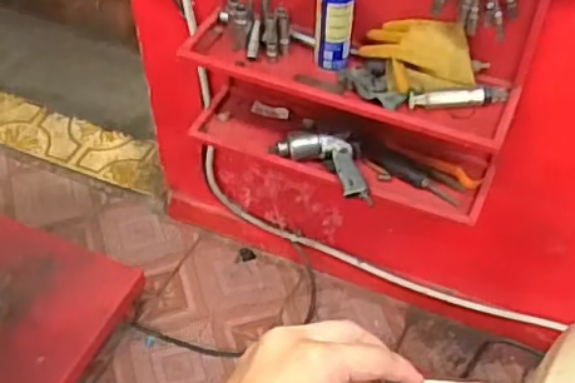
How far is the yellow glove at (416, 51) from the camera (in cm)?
123.2
